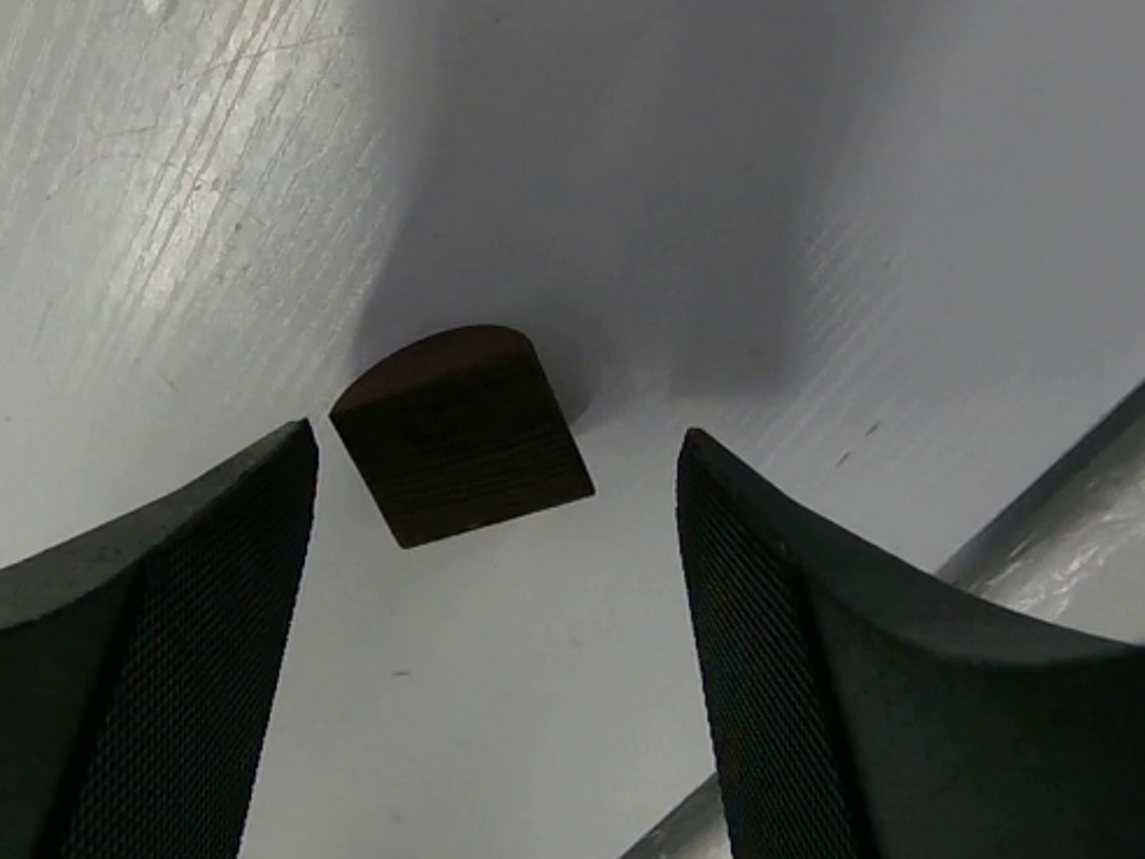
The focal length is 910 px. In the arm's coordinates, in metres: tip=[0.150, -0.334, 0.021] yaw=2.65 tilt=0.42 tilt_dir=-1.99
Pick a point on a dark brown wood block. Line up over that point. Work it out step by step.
Dark brown wood block: at (454, 436)
Where the gripper would land: (491, 435)
Gap right in the image ≈ -0.005 m
Gap up in the image ≈ 0.002 m
Image right, in the arm's axes = (cos(yaw), sin(yaw)) = (cos(2.65), sin(2.65)) = (-0.882, 0.472)
Image up, in the arm's axes = (-sin(yaw), cos(yaw)) = (-0.472, -0.882)
Move = gap right × image right + gap up × image up = -0.005 × (-0.882, 0.472) + 0.002 × (-0.472, -0.882) = (0.003, -0.004) m
Target = tip + move = (0.150, -0.334) + (0.003, -0.004) = (0.153, -0.338) m
Distance to move = √(0.003² + (-0.004)²) = 0.005 m
Lined up before moving (within 0.02 m)? 0.005 < 0.02, so yes
